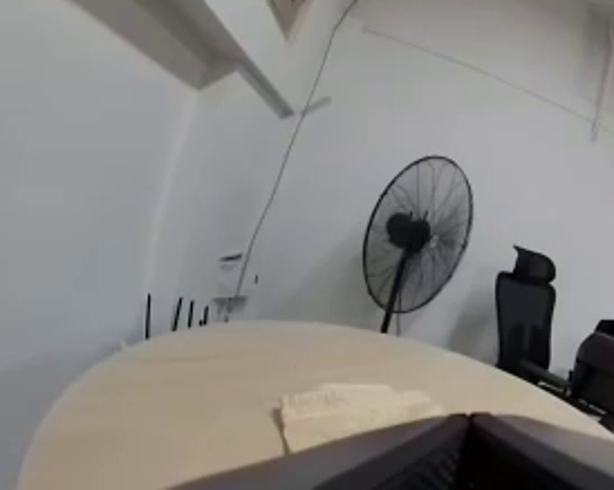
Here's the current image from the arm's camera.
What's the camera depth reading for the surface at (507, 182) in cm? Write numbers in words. one hundred seventy-five centimetres
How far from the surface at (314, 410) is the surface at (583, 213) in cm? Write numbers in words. two hundred thirteen centimetres
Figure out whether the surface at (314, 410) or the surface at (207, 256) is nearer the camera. the surface at (314, 410)
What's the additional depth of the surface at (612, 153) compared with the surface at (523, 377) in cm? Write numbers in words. fifty-one centimetres
